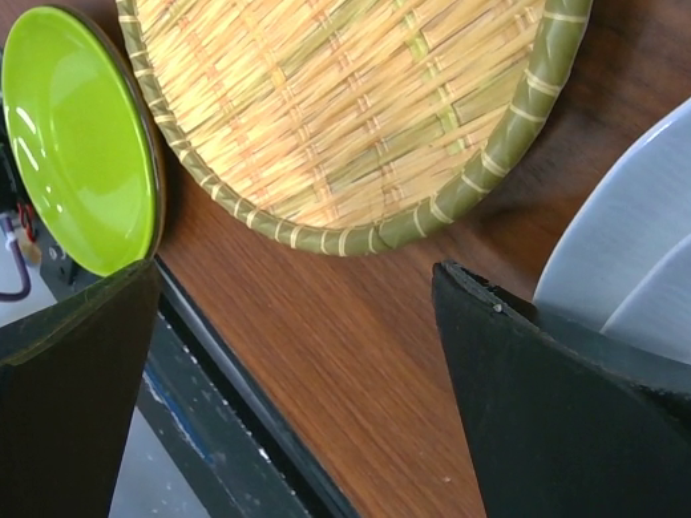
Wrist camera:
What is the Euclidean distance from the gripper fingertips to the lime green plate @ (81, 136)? Around 0.209 m, I'd say.
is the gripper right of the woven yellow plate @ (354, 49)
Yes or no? no
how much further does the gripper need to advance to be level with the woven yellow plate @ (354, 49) 0.059 m.
